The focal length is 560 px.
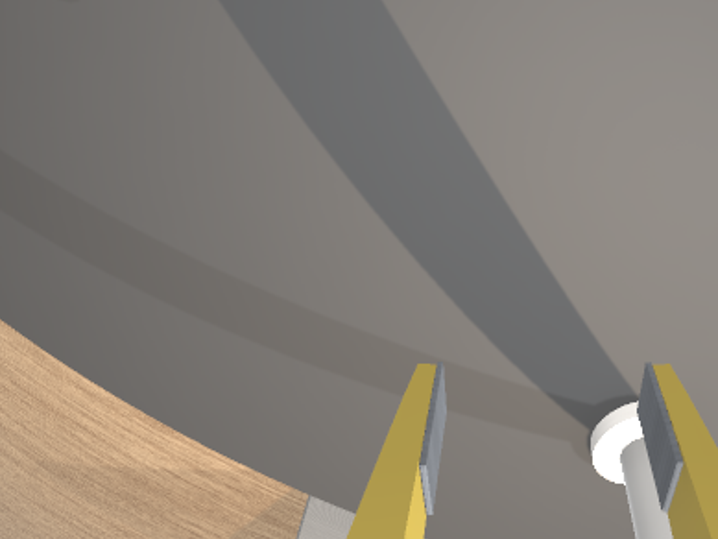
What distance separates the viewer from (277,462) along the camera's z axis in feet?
1.73

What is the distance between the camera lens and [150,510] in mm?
2174

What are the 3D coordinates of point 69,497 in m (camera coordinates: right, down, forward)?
(-1.441, 1.063, 2.337)

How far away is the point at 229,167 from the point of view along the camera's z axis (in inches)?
14.99

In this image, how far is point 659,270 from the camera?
34.5 cm

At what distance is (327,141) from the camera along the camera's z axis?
0.35 m

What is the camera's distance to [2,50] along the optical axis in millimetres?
379

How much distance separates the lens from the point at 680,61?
0.28 meters

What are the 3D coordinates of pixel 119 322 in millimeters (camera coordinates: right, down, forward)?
(-219, 48, 481)

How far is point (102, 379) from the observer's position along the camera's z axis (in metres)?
0.53

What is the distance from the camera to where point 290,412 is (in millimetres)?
485
